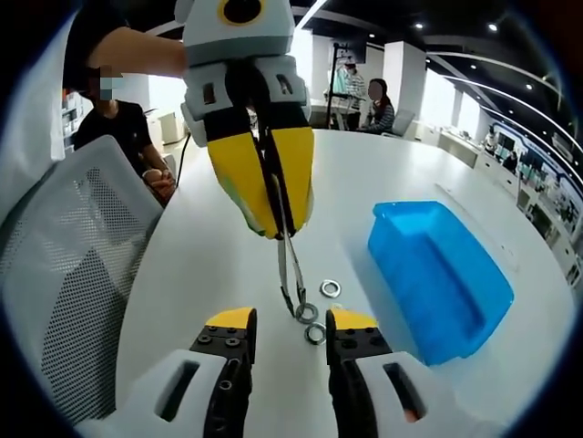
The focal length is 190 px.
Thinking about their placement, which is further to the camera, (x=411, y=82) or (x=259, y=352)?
(x=411, y=82)

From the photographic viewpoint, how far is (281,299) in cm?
15.7

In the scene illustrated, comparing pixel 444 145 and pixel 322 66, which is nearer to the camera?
pixel 444 145

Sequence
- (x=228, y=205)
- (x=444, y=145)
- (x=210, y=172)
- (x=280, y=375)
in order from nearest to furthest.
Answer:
(x=280, y=375) < (x=228, y=205) < (x=210, y=172) < (x=444, y=145)

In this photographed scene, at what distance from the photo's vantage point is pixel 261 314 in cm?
14.5

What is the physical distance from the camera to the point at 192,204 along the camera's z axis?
0.26m

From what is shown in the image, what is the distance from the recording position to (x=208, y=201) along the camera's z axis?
27.0cm

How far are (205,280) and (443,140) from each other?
3226 millimetres

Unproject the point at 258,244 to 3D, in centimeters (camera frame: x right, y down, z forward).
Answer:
(-3.8, 2.3, 20.8)

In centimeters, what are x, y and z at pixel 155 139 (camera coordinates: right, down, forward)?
(-233.5, -142.5, 243.1)

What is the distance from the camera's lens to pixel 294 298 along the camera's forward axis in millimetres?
158

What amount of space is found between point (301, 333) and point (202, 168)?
0.37 m

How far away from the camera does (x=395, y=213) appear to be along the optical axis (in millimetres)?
190

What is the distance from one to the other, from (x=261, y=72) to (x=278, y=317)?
7.08 inches

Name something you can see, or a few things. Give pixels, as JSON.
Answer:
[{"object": "mesh chair", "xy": [65, 273]}]

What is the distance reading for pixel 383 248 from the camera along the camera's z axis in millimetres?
176

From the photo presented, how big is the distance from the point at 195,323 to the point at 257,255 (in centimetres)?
9.3

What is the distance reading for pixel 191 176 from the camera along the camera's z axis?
1.111ft
